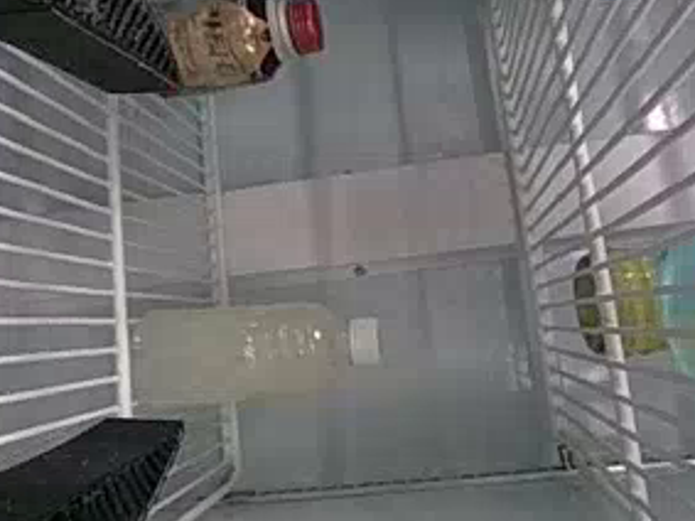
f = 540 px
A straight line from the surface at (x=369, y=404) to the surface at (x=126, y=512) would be 36.1 centimeters long.
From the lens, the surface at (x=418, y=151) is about 50.0 centimeters away.
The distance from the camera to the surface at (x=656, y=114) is 46.3 centimeters.
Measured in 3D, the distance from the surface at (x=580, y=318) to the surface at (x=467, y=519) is 15.1 centimeters.
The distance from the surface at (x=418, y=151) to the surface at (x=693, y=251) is 33.1 centimeters.
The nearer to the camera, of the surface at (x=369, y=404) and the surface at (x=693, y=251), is the surface at (x=693, y=251).
